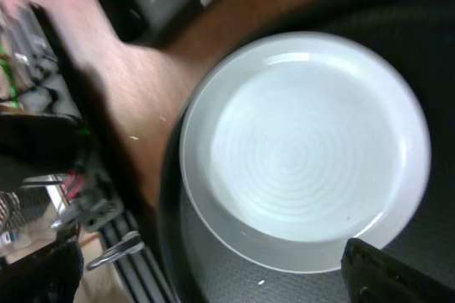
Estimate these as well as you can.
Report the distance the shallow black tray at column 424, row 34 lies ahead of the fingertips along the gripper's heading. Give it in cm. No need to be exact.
14 centimetres
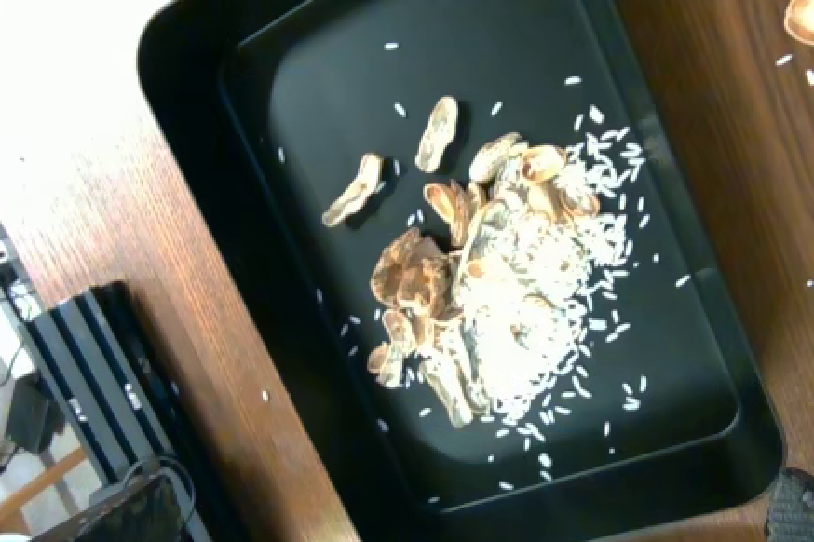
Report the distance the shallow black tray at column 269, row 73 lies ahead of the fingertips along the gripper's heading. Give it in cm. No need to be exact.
22 centimetres
